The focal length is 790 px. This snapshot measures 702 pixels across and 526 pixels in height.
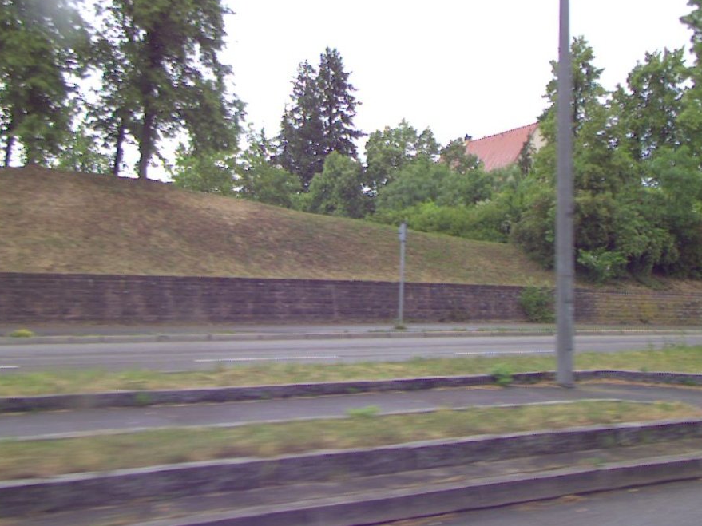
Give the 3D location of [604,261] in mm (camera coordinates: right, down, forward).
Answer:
(9665, -32, 30768)

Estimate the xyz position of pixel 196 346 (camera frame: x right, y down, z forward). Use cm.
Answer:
(-316, 165, 1587)

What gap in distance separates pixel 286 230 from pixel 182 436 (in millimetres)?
22058

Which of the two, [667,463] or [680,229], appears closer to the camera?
[667,463]

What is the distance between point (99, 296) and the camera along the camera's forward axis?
64.2 ft

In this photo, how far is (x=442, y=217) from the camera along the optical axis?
35.7m

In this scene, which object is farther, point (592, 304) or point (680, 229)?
point (680, 229)

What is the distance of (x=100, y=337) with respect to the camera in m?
16.0

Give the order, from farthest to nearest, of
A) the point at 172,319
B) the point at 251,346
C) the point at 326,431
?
the point at 172,319, the point at 251,346, the point at 326,431

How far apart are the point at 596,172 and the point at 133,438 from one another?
29325 mm

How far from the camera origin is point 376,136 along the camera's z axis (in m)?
50.8

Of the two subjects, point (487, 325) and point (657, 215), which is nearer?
point (487, 325)

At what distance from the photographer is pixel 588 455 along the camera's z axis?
6.59 metres

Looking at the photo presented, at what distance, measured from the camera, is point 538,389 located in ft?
33.5

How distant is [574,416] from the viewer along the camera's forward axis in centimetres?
725

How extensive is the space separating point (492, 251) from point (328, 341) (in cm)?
1413

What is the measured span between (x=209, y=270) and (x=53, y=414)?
1547 centimetres

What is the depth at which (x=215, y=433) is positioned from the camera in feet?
19.8

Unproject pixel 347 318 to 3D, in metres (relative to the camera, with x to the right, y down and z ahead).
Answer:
(-0.14, 1.60, 23.71)

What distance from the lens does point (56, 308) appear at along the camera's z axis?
18873mm

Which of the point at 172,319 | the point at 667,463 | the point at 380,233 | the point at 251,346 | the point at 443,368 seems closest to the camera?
the point at 667,463

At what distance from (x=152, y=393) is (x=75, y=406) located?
0.84 m

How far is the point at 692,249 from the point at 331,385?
29.1m
